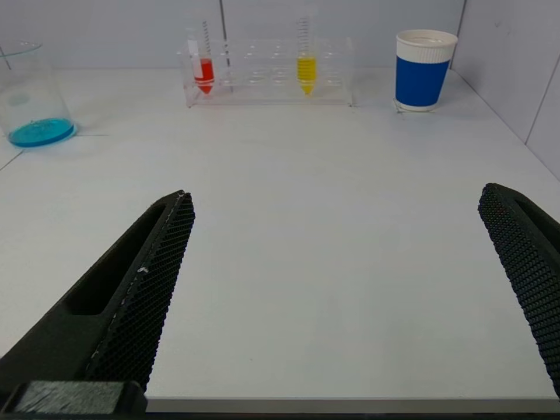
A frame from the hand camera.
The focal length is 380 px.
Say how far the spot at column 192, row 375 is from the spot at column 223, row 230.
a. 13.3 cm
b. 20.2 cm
a
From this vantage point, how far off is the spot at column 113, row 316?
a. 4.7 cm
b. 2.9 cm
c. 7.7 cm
c
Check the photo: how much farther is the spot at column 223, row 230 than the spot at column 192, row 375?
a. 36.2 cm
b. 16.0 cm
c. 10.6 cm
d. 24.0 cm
c
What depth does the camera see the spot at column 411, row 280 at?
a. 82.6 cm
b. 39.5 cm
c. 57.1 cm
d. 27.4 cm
d
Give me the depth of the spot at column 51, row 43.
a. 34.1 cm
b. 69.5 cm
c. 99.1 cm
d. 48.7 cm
b
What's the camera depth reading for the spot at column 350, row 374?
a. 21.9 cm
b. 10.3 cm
a
